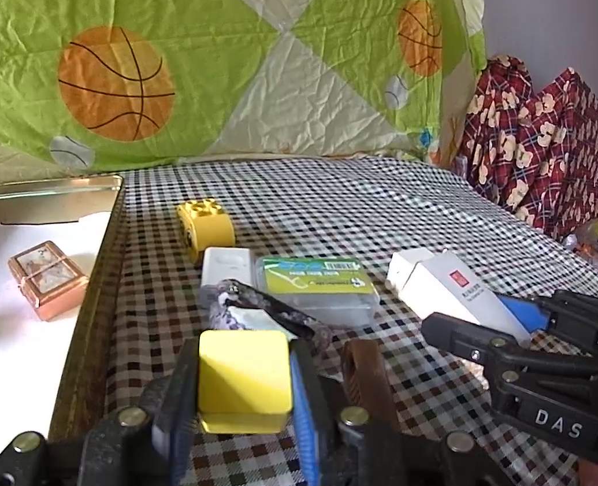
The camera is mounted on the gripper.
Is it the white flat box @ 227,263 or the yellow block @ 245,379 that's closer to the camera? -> the yellow block
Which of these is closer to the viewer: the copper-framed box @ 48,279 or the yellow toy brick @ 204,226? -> the copper-framed box
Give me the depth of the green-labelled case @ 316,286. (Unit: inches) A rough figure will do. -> 9 inches
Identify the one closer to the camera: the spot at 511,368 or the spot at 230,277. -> the spot at 511,368
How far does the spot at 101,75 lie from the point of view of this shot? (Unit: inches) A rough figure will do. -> 14 inches
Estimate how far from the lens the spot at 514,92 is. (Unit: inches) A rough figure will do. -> 30 inches
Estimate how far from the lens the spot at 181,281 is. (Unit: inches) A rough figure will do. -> 10 inches
